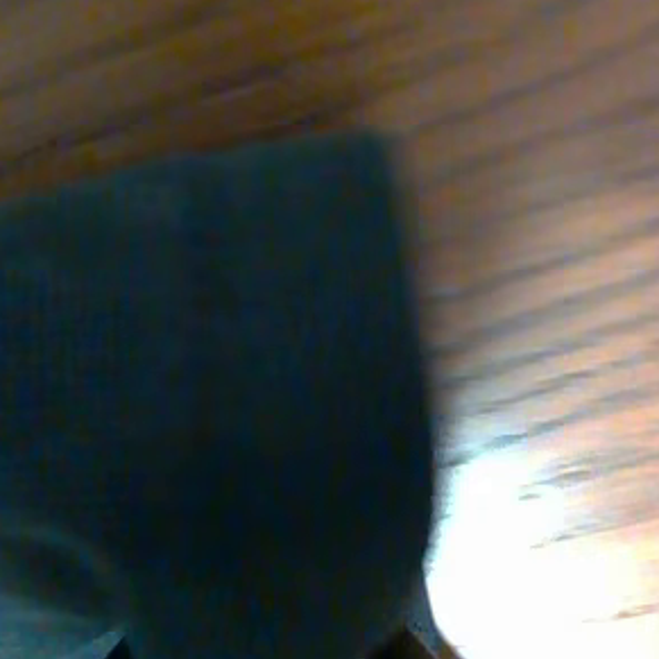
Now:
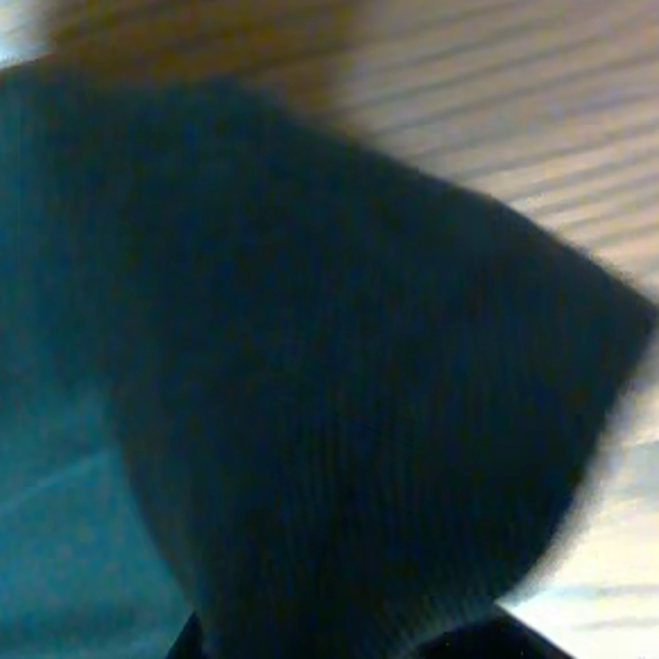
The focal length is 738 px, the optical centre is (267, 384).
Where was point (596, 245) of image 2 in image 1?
[635, 402]
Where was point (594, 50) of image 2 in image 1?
[596, 90]
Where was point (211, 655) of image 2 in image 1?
on the gripper
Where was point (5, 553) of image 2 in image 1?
out of view
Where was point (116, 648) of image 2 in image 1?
out of view
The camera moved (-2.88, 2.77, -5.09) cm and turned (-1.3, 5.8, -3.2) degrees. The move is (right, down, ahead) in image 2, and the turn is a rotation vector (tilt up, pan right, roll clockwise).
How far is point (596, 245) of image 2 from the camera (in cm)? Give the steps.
Match in image 1: (635, 402)
Lens distortion: small
Without the rotation = (635, 402) rotated by (1.3, -5.8, 3.2) degrees = (545, 402)
Disparity in y = 402 − 245 = 157 px
Pixels from centre = 402 − 384 = 18 px
Depth = (focal length × move down − pixels from centre × move ahead) ÷ disparity = (738 × 2.77 − 18 × (-5.09)) ÷ 157 = (2044.26 − (-91.62)) ÷ 157 = 2135.88 ÷ 157 = 13.6 cm
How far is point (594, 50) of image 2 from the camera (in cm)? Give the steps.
Match in image 1: (596, 90)
Lens distortion: small
Without the rotation = (596, 90) rotated by (1.3, -5.8, 3.2) degrees = (528, 99)
Disparity in x = 528 − 594 = -66 px
Pixels from centre = 528 − 267 = 261 px
Depth = (focal length × move right − pixels from centre × move ahead) ÷ disparity = (738 × (-2.88) − 261 × (-5.09)) ÷ (-66) = (-2125.44 − (-1328.49)) ÷ (-66) = -796.95 ÷ (-66) = 12.1 cm
